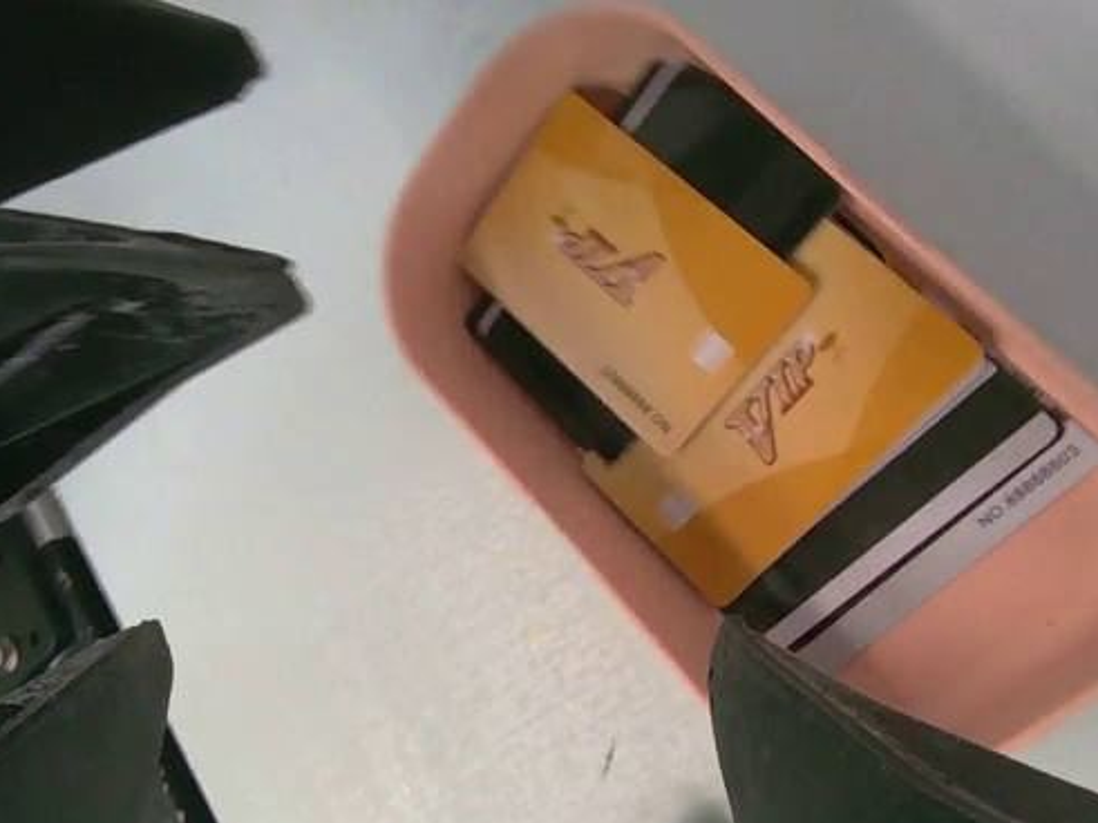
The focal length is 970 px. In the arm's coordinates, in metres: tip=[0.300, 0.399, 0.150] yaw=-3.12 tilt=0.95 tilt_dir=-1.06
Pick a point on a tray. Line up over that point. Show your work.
Tray: at (1054, 616)
Where the gripper would land: (689, 566)
Gap right in the image ≈ 0.081 m
Gap up in the image ≈ -0.006 m
Image right, in the arm's axes = (cos(yaw), sin(yaw)) = (cos(-3.12), sin(-3.12)) = (-1.000, -0.022)
Image up, in the arm's axes = (-sin(yaw), cos(yaw)) = (0.022, -1.000)
Move = gap right * image right + gap up * image up = 0.081 * (-1.000, -0.022) + (-0.006) * (0.022, -1.000) = (-0.081, 0.004) m
New position = tip + move = (0.300, 0.399) + (-0.081, 0.004) = (0.219, 0.403) m
Distance to move = sqrt((-0.081)^2 + 0.004^2) = 0.081 m
Lined up to begin with (within 0.02 m)? 0.081 >= 0.02, so no
